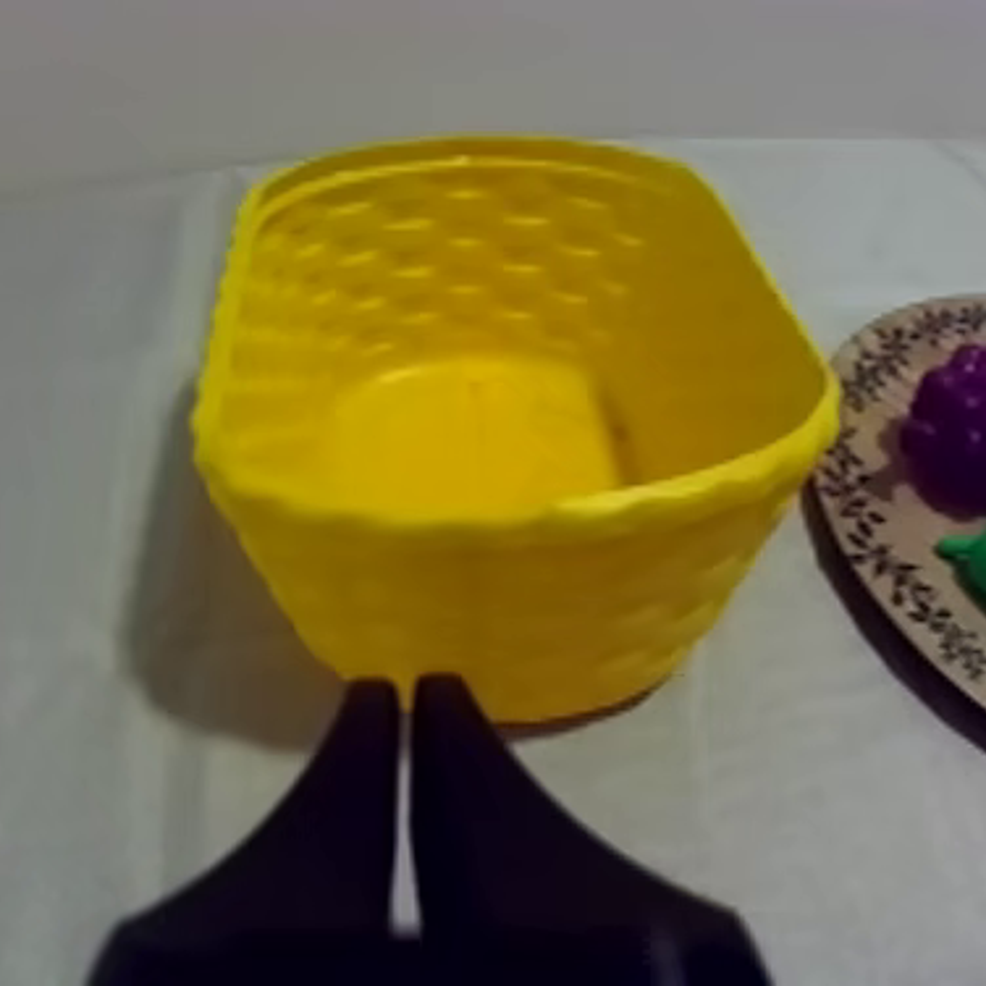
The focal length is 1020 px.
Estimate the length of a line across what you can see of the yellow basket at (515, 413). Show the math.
Actual size ≈ 17.8 cm
Opposite edges: (209, 353), (794, 488)
Apparent size = √((794 − 209)² + (488 − 353)²) = 600 px
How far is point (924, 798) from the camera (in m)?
0.298
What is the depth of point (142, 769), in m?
0.332
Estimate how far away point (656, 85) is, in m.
0.644
